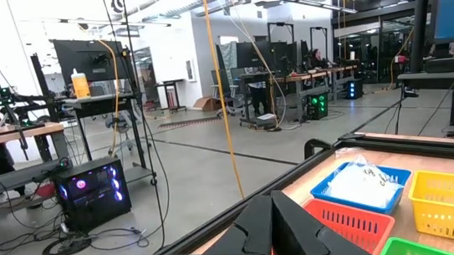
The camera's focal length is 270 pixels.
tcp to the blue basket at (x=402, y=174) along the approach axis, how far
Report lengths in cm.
Something like 31.5 cm.
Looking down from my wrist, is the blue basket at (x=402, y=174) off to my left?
No
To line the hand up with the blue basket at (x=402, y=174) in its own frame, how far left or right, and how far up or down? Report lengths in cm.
Move the gripper 25.3 cm right and 13.0 cm down.
